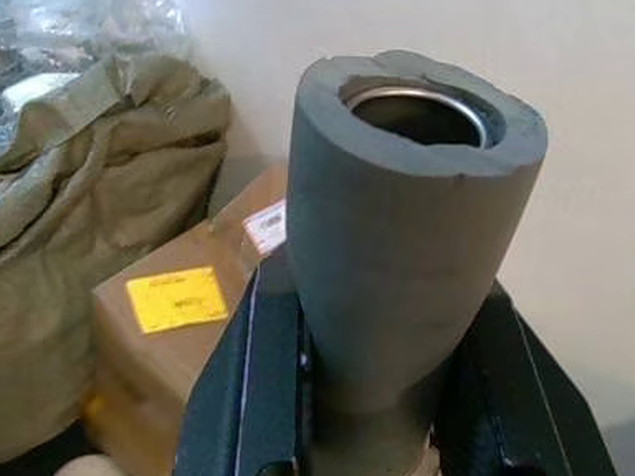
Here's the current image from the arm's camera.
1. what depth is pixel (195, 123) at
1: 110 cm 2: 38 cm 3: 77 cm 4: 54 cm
3
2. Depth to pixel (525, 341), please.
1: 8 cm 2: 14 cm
1
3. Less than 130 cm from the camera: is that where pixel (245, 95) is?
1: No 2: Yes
2
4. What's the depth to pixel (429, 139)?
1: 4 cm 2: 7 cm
2
